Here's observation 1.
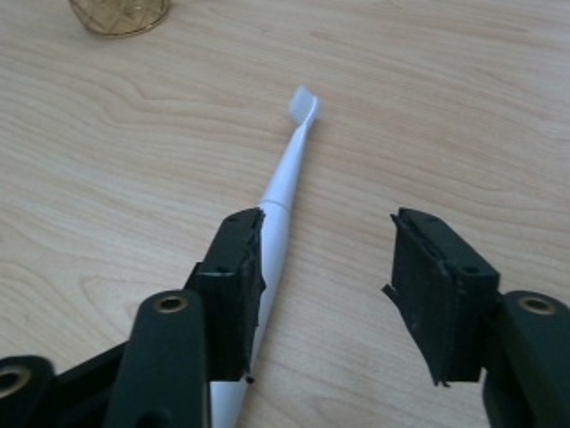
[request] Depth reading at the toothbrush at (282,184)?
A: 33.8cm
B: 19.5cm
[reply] B
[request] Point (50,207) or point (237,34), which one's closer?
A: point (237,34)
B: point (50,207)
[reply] B
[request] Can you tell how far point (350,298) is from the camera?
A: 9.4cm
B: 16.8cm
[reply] B
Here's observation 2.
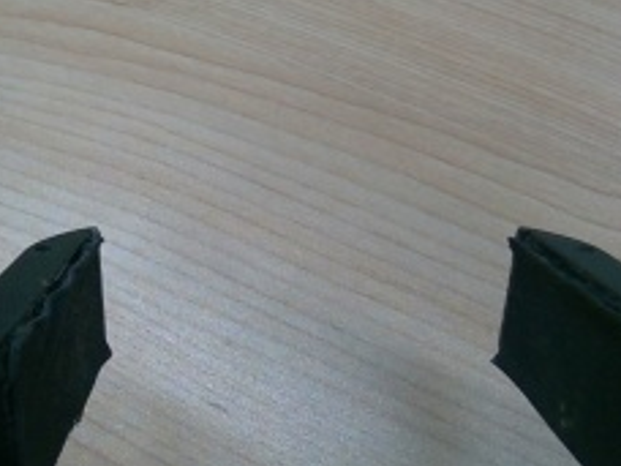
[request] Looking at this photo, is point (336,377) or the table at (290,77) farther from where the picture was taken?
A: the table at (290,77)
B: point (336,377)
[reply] A
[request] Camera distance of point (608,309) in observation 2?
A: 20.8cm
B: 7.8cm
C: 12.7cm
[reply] B
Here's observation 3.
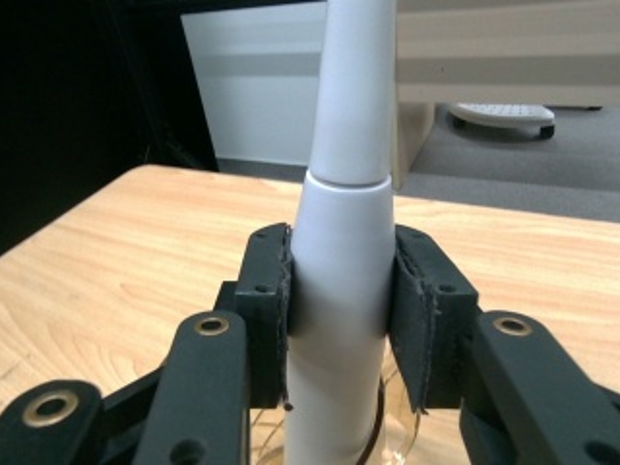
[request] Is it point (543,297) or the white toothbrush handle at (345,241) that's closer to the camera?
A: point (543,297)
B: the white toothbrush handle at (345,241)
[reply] B
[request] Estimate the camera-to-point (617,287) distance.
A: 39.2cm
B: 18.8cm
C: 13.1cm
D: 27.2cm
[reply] D
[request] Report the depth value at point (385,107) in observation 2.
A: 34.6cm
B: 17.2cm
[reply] B
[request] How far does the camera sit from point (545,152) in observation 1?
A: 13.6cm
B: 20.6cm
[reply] B
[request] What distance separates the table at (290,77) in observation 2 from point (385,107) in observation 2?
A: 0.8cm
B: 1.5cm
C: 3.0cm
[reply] C
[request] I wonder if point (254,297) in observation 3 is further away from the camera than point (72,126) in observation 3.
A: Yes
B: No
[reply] B
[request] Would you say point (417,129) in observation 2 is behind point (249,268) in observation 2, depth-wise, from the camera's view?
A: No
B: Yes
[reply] B
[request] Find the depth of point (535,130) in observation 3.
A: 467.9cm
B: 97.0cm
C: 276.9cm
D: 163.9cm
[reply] D
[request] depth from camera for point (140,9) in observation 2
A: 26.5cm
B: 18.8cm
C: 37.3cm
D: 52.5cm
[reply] B
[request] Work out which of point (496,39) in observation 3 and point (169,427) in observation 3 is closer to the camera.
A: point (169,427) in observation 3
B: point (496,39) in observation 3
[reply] A
